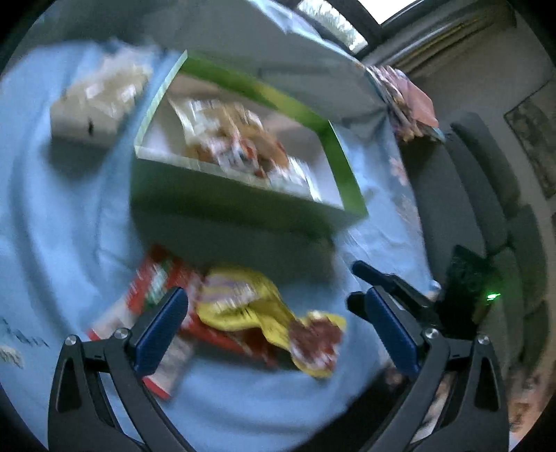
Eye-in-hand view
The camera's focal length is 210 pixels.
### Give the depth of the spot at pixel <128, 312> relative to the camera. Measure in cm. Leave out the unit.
11.1

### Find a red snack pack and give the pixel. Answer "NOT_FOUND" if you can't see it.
<156, 288>

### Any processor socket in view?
No

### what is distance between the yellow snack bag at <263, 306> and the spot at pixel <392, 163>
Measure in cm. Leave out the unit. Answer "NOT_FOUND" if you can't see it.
69.2

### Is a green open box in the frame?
Yes

